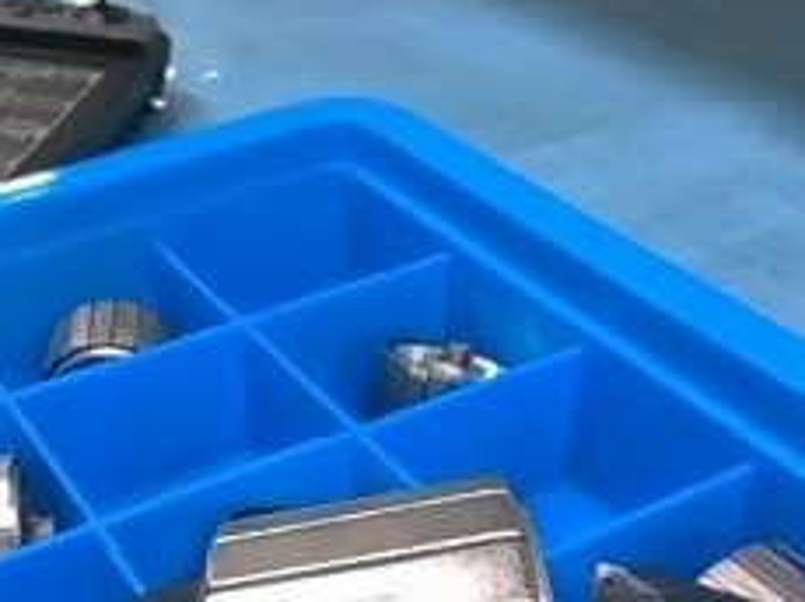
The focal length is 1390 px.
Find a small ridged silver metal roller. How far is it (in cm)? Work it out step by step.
Position in the image: (99, 334)
Endpoints: (46, 346), (158, 317)
Apparent span = √((158 - 46)² + (346 - 317)²) = 116 px
Actual span ≈ 2.6 cm
Depth = focal length · actual span / apparent span = 1390 · 2.6 / 116 = 31.2 cm
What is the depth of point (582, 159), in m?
0.459
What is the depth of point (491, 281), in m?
0.311
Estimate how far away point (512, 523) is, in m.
0.096
